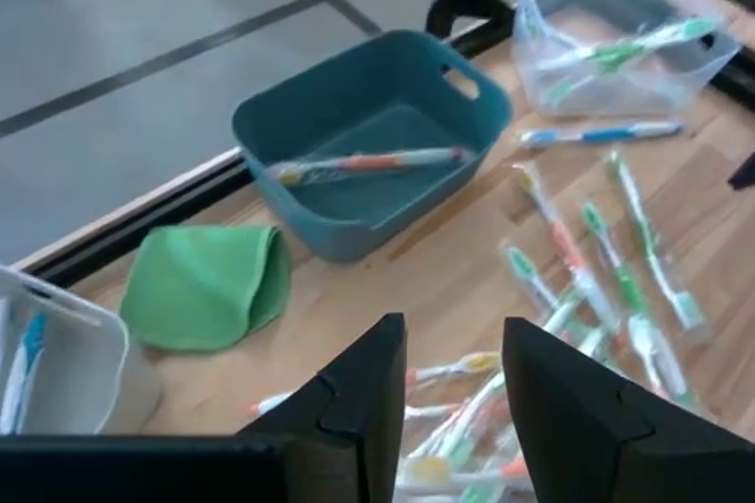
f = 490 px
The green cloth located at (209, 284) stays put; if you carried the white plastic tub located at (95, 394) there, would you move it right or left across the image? right
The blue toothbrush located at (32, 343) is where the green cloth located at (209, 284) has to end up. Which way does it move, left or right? left
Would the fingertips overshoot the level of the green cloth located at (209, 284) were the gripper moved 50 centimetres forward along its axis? yes
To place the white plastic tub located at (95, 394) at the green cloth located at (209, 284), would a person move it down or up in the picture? up
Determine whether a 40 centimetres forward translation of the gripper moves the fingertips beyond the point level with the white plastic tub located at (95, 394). yes
